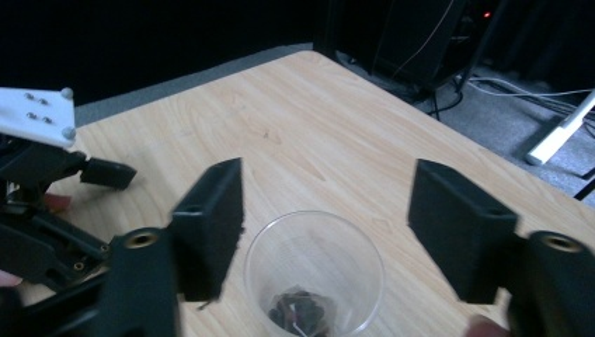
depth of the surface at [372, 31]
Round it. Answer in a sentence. From the viewpoint of this photo, the surface at [372, 31] is 143 centimeters away.
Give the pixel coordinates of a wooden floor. I'd need a view that shows the wooden floor, and this one doesn't.
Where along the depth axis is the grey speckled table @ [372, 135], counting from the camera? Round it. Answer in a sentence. There isn't a grey speckled table in this view.
